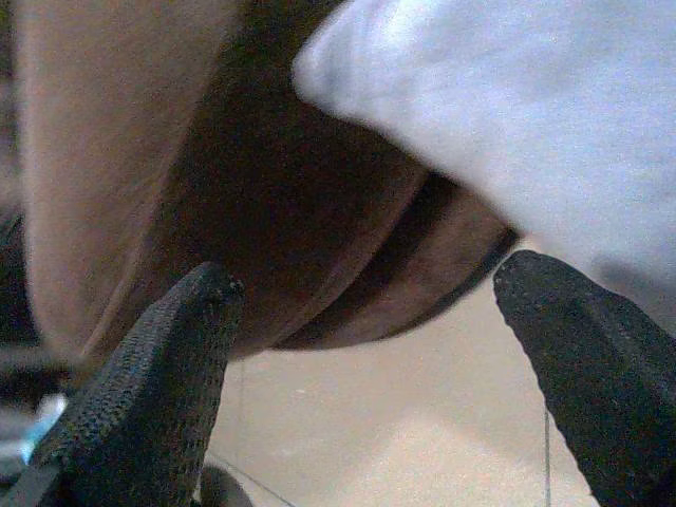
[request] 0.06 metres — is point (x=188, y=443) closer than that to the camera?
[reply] no
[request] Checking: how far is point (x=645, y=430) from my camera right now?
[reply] 6.1 centimetres
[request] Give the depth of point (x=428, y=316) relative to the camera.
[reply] 51.7 centimetres
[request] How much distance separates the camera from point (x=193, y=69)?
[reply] 17.2 centimetres
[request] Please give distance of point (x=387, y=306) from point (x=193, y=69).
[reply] 27.8 centimetres
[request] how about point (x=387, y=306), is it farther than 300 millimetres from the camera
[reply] yes
